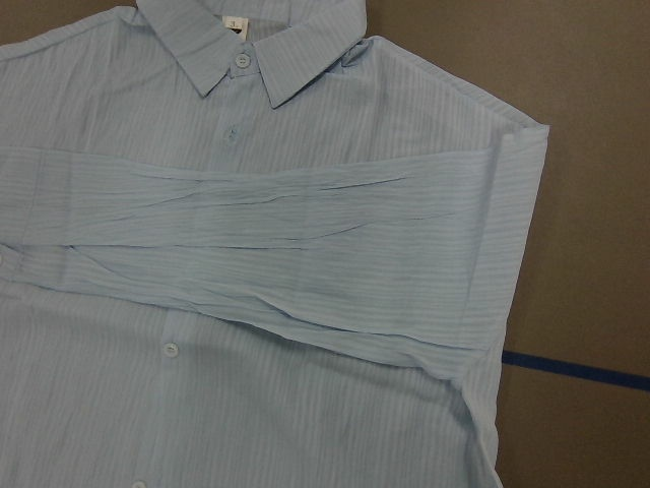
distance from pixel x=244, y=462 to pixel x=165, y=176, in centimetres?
24.3 centimetres
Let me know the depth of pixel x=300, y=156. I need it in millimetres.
399 millimetres
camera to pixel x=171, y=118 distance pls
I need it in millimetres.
418 millimetres
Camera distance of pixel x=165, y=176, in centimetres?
40.8 centimetres
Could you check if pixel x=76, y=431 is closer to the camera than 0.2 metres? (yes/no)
No
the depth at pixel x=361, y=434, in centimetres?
35.4 centimetres
